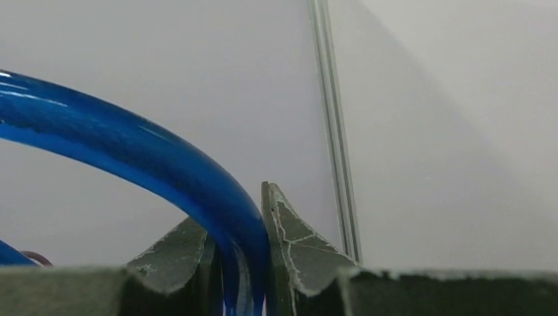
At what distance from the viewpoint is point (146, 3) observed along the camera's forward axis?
777 mm

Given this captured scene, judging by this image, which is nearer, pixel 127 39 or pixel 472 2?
pixel 472 2

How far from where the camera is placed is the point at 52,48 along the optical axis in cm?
70.2

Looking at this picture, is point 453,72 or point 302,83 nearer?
point 453,72

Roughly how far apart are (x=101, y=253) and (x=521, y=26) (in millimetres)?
750

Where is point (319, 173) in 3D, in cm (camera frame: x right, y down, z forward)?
(8.9, 3.4, 96.1)

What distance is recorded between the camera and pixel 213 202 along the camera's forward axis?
0.287ft

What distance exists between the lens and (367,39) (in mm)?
846

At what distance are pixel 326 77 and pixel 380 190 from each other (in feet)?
0.884

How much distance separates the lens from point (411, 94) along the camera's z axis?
0.780m

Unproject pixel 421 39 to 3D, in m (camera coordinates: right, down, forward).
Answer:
(0.242, -0.203, 0.738)

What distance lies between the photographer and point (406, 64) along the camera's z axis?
77.6 centimetres

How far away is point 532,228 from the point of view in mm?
639

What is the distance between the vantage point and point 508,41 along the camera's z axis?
0.615 metres

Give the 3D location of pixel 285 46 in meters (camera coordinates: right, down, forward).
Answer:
(0.012, -0.241, 0.917)

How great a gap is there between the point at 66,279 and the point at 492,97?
0.708 metres

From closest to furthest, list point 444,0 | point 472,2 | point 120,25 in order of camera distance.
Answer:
point 472,2
point 444,0
point 120,25

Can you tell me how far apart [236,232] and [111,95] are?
0.731 meters

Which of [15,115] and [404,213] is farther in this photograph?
[404,213]

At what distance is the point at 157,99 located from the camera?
2.586ft

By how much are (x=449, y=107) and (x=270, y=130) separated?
0.351 meters

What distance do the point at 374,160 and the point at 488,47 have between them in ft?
1.068

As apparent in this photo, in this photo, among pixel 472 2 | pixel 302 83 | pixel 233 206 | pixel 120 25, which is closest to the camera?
pixel 233 206
